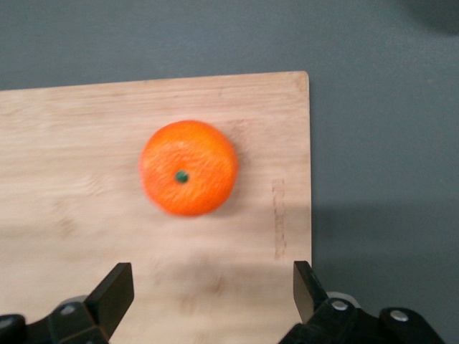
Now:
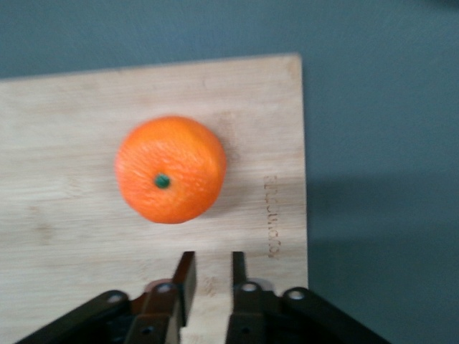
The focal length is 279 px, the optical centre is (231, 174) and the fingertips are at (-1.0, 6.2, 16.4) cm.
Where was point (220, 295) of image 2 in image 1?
[226, 296]
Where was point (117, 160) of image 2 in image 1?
[141, 158]
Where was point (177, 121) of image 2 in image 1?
[196, 124]
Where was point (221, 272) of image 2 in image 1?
[228, 274]
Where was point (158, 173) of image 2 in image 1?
[177, 169]
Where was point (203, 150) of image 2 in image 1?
[219, 151]
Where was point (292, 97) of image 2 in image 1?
[300, 108]
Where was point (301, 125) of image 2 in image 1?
[308, 134]
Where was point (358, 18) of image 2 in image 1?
[361, 40]
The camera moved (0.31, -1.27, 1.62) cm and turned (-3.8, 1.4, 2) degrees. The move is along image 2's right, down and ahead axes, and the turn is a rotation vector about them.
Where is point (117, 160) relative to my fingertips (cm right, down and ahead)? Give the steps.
Match in image 1: (141, 158)
Lens distortion: small
Without the rotation = (141, 158) rotated by (3.8, -1.4, -2) degrees = (132, 142)
Parallax in y = 142 − 160 = -18 px
Pixels from centre = 142 − 174 = -32 px
Depth = (focal length × move down − pixels from centre × move ahead) / parallax = (279 × (-1.27) − (-32) × 1.62) / (-18) = (-354.33 − (-51.84)) / (-18) = -302.49 / (-18) = 16.8 cm
Right of the camera = (x − centre x) × depth / focal length = (117 − 231) × 16.8 / 279 = -6.9 cm
Down from the camera = (y − centre y) × depth / focal length = (160 − 174) × 16.8 / 279 = -0.8 cm
Offset = (right, down, depth) − fingertips = (-6.9, -0.8, 16.8) − (-1.0, 6.2, 16.4) = (-5.9, -7.0, 0.4) cm
Between the fingers? no
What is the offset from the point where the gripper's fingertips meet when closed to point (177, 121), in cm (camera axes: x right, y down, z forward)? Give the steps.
Match in image 1: (196, 124)
Lens distortion: small
Without the rotation = (196, 124) rotated by (3.8, -1.4, -2) degrees = (186, 106)
Parallax in y = 106 − 121 = -15 px
Pixels from centre = 106 − 174 = -68 px
Depth = (focal length × move down − pixels from centre × move ahead) / parallax = (279 × (-1.27) − (-68) × 1.62) / (-15) = (-354.33 − (-110.16)) / (-15) = -244.17 / (-15) = 16.3 cm
Right of the camera = (x − centre x) × depth / focal length = (177 − 231) × 16.3 / 279 = -3.2 cm
Down from the camera = (y − centre y) × depth / focal length = (121 − 174) × 16.3 / 279 = -3.1 cm
Offset = (right, down, depth) − fingertips = (-3.2, -3.1, 16.3) − (-1.0, 6.2, 16.4) = (-2.2, -9.3, -0.1) cm
Between the fingers? no
